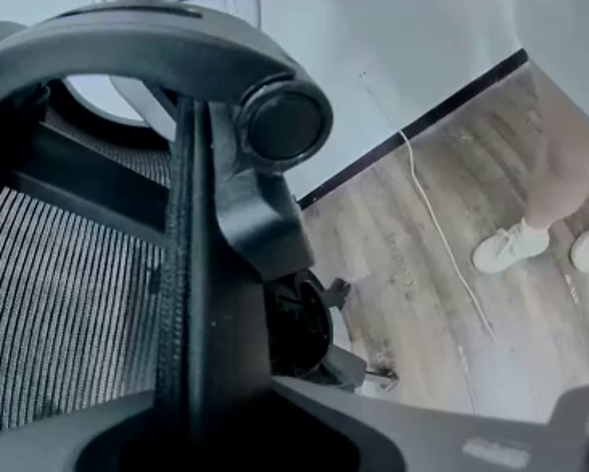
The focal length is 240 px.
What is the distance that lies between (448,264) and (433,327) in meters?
0.22

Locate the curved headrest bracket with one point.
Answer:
(115, 49)

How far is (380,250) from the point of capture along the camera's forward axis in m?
1.03

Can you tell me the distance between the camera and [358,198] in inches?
46.05

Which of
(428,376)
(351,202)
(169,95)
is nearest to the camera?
(169,95)

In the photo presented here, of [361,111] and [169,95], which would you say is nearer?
[169,95]

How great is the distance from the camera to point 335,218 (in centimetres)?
121.3

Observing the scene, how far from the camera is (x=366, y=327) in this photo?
3.137 ft

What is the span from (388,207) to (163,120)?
1.04m

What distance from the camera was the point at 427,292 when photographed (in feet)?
2.86

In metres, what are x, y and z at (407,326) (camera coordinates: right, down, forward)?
(0.431, 0.317, 0.868)

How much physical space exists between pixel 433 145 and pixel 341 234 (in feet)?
1.82

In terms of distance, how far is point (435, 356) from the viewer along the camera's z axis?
774mm

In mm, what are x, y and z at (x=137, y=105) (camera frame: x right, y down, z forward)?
(-101, -94, 135)

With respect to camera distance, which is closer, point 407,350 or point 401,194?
point 407,350

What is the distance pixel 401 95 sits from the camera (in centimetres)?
91.2

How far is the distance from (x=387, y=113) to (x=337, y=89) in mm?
261

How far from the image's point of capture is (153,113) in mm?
140
